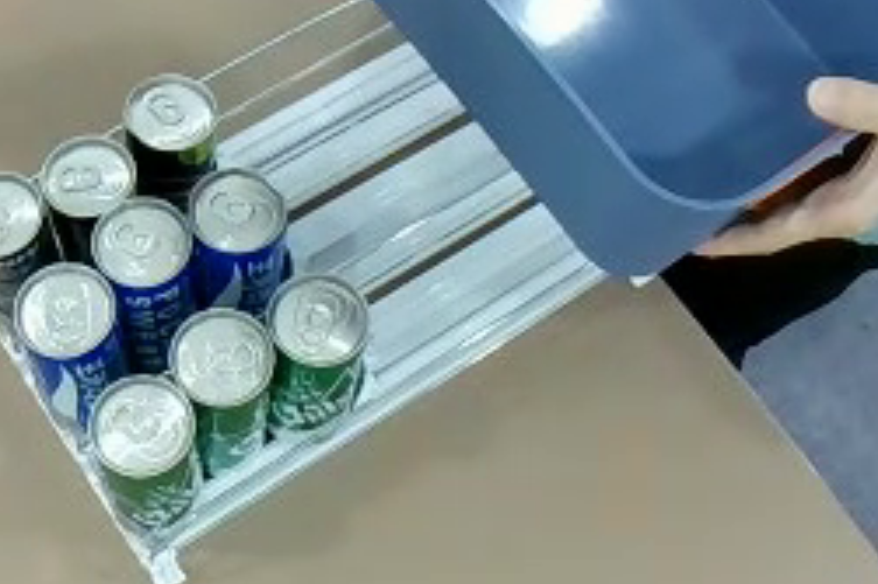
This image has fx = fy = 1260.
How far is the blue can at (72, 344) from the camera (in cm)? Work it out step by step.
Physical span ≈ 4.8 cm
Opposite edges: (29, 362), (117, 327)
Span in the image = √((117 − 29)² + (362 − 327)²) = 95 px
Depth = focal length × physical span / span in the image = 1260 × 4.8 / 95 = 63.7 cm
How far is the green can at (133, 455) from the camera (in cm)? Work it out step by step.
Physical span ≈ 4.8 cm
Opposite edges: (96, 458), (194, 451)
Span in the image = √((194 − 96)² + (458 − 451)²) = 98 px
Depth = focal length × physical span / span in the image = 1260 × 4.8 / 98 = 61.7 cm
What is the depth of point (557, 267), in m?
0.789
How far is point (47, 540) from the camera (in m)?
0.731
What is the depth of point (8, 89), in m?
0.836
